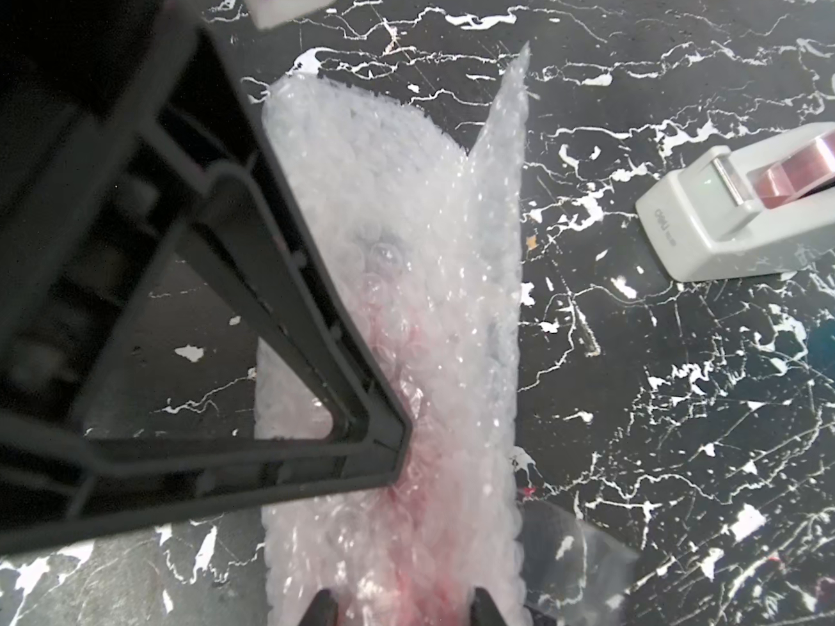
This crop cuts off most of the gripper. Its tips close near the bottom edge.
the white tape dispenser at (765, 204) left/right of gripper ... right
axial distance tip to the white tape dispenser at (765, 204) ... 7 inches
